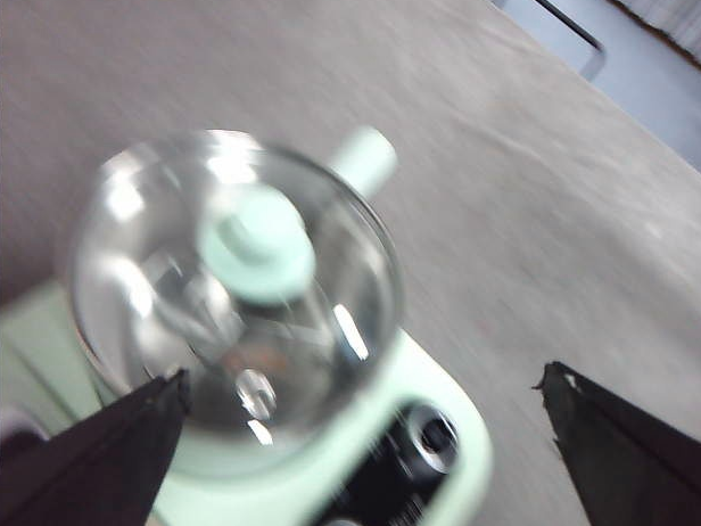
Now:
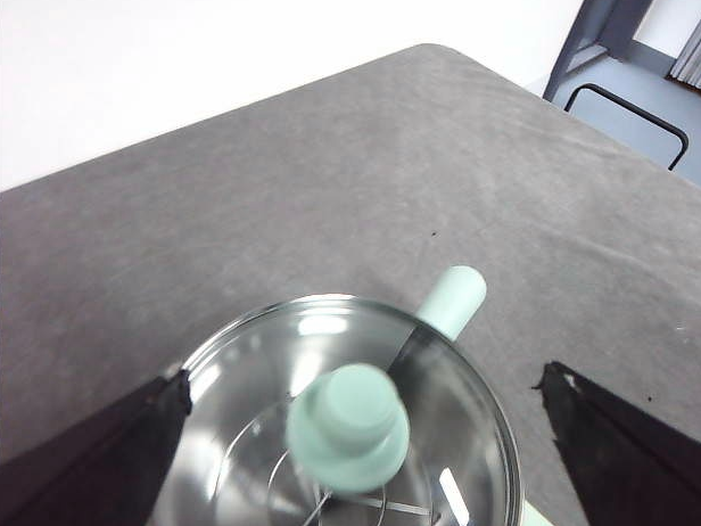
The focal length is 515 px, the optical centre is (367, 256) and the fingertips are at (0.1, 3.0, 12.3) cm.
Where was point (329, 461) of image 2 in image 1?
[239, 272]
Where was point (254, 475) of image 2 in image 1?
[171, 298]
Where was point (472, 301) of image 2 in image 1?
[382, 166]
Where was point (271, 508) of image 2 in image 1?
[187, 335]
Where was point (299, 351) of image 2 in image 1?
[212, 192]
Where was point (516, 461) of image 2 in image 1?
[400, 285]
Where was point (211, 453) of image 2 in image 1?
[130, 279]
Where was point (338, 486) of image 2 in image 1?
[247, 292]
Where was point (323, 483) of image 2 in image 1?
[234, 289]
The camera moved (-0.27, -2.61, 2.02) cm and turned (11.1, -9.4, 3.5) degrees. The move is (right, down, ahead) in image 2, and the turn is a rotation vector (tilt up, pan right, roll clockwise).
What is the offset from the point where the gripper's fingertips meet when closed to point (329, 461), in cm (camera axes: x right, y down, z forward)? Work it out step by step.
In image 1: (239, 272)
Lens distortion: small
Corrected for the turn = (239, 272) rotated by (-11.1, 9.4, -3.5) degrees = (328, 377)
Shift in y = 377 - 461 = -84 px
Pixels from centre = 377 - 256 = 121 px
Depth = (focal length * move down - pixels from centre * move ahead) / shift = (515 * (-2.61) - 121 * 2.02) / (-84) = (-1344.15 - 244.42) / (-84) = -1588.57 / (-84) = 18.9 cm
Right of the camera = (x - centre x) * depth / focal length = (329 - 367) * 18.9 / 515 = -1.4 cm
Down from the camera = (y - centre y) * depth / focal length = (461 - 256) * 18.9 / 515 = 7.5 cm
From the fingertips = (right, down, depth) - fingertips = (-1.4, 7.5, 18.9) - (0.1, 3.0, 12.3) = (-1.5, 4.5, 6.6) cm
Is that point where the fingertips would close? no
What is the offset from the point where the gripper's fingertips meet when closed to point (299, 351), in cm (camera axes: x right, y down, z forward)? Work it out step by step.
In image 1: (212, 192)
Lens distortion: small
Corrected for the turn = (212, 192) rotated by (-11.1, 9.4, -3.5) degrees = (301, 299)
Shift in y = 299 - 351 = -52 px
Pixels from centre = 299 - 256 = 43 px
Depth = (focal length * move down - pixels from centre * move ahead) / shift = (515 * (-2.61) - 43 * 2.02) / (-52) = (-1344.15 - 86.86) / (-52) = -1431.01 / (-52) = 27.5 cm
Right of the camera = (x - centre x) * depth / focal length = (299 - 367) * 27.5 / 515 = -3.6 cm
Down from the camera = (y - centre y) * depth / focal length = (351 - 256) * 27.5 / 515 = 5.1 cm
From the fingertips = (right, down, depth) - fingertips = (-3.6, 5.1, 27.5) - (0.1, 3.0, 12.3) = (-3.7, 2.1, 15.2) cm
Is that point where the fingertips would close? no
